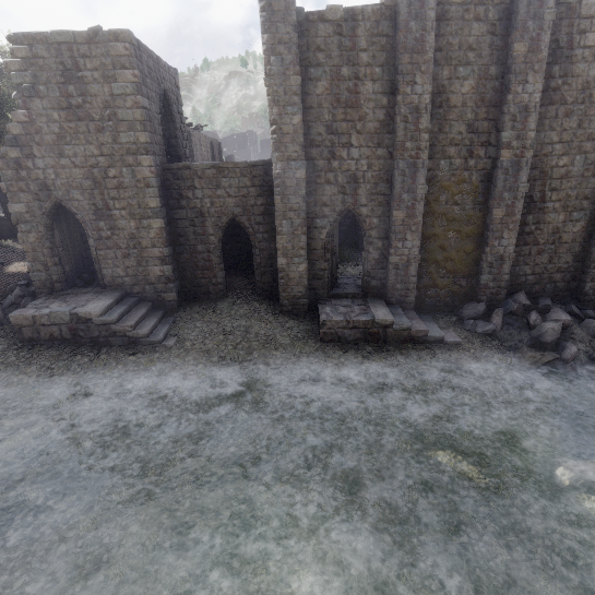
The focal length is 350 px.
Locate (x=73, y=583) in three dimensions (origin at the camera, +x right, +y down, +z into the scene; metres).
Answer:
(-4.50, 5.77, 7.31)

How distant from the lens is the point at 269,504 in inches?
346

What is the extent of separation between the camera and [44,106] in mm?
13299

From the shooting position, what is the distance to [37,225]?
14868 millimetres

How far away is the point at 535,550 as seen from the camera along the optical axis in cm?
776

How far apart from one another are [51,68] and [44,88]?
797mm

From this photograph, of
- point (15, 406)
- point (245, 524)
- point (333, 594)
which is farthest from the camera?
point (15, 406)

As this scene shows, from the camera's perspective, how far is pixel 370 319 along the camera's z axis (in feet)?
47.0

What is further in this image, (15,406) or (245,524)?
(15,406)

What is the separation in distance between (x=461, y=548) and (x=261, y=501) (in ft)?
15.5

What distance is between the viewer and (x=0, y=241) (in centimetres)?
2603

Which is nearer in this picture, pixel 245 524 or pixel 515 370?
pixel 245 524

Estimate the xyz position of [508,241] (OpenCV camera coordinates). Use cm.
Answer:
(933, -246, 1511)

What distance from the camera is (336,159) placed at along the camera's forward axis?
14.3m

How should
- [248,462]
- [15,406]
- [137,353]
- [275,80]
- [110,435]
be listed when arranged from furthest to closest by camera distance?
[137,353]
[275,80]
[15,406]
[110,435]
[248,462]

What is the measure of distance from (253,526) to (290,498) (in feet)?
3.63

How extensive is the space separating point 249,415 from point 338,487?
373cm

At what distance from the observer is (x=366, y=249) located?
1580cm

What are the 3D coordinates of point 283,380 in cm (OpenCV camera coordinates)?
(-50, 305, 1294)

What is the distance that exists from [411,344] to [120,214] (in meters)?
13.3

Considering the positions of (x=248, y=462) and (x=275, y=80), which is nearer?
(x=248, y=462)

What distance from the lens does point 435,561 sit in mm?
7581

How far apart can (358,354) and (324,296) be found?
3.48m
